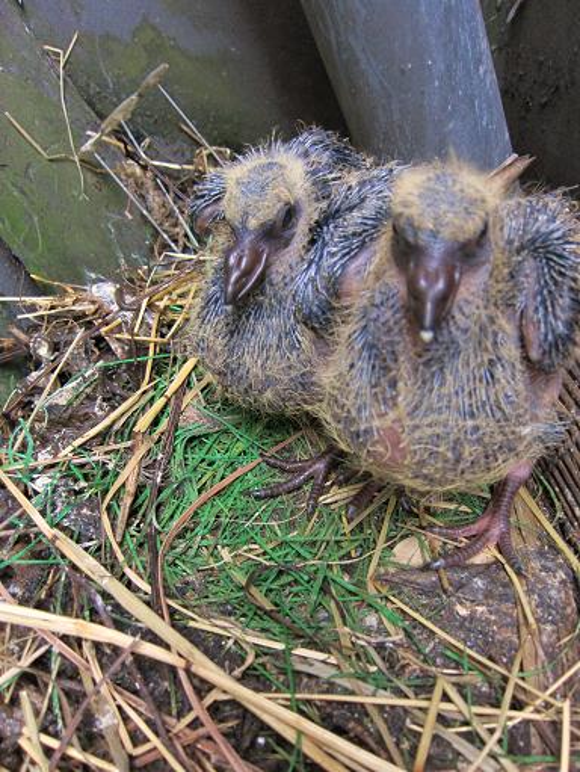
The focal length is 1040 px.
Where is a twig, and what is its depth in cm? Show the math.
Position in the image: (191, 126)
Edges: (159, 85), (222, 165)
Size in pixels = √((222 - 159)² + (165 - 85)²) = 102 px
Real size ≈ 4.2 cm
Distance from the camera = focal length × real size / size in pixels = 1040 × 4.2 / 102 = 42.8 cm
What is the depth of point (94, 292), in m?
0.382
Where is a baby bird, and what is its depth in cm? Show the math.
Position in the image: (280, 274)
Edges: (259, 494), (304, 132)
Size in pixels = √((304 - 259)² + (494 - 132)²) = 365 px
Real size ≈ 10.8 cm
Distance from the camera = focal length × real size / size in pixels = 1040 × 10.8 / 365 = 30.8 cm
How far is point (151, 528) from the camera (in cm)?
31.6
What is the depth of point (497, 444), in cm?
27.4
